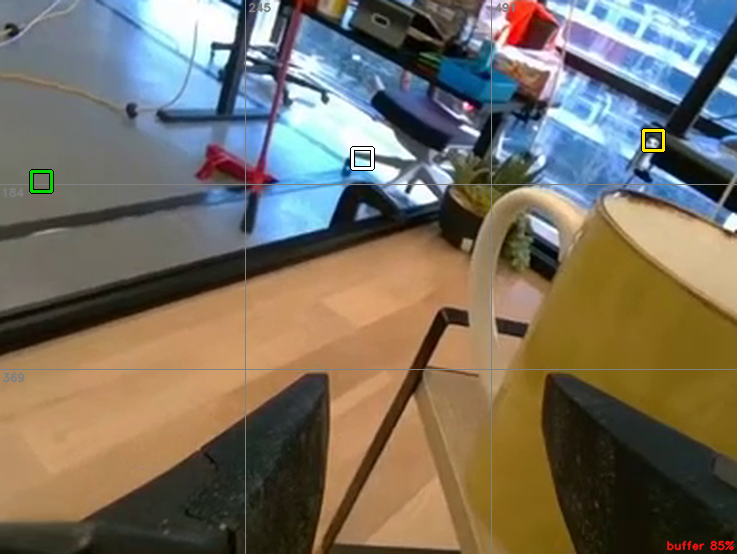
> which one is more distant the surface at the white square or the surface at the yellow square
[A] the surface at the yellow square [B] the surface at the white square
B
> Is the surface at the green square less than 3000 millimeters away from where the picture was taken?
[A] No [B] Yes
B
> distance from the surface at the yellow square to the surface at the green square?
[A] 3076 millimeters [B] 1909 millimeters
B
